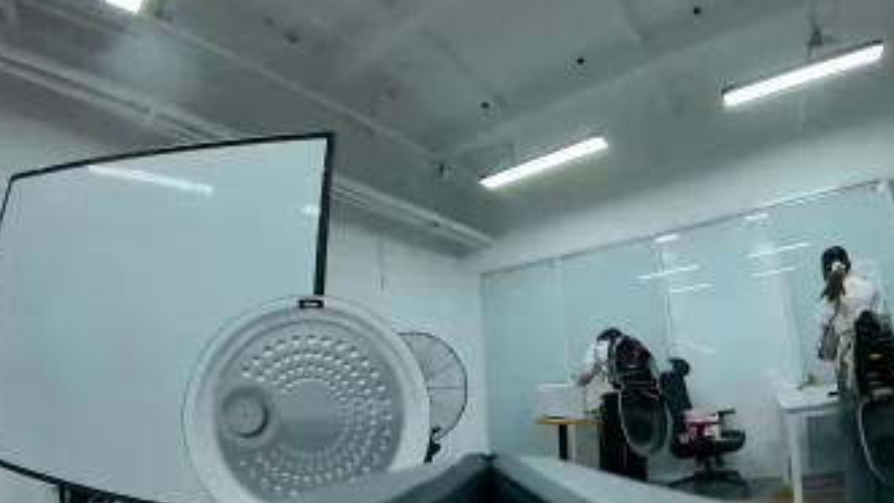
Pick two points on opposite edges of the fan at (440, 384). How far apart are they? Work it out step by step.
True span ≈ 69.3 cm
Edges: (428, 333), (451, 431)
Span in pixels = √((451 − 428)² + (431 − 333)²) = 101 px
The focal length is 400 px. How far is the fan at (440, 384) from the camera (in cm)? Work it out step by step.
Distance from the camera = focal length × true span ÷ span in pixels = 400 × 69.3 ÷ 101 = 274.5 cm
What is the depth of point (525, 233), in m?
4.830
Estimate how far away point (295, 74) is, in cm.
329.1
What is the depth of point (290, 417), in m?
0.400
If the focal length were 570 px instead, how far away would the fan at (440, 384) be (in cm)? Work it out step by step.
Distance from the camera = focal length × true span ÷ span in pixels = 570 × 69.3 ÷ 101 = 391.1 cm
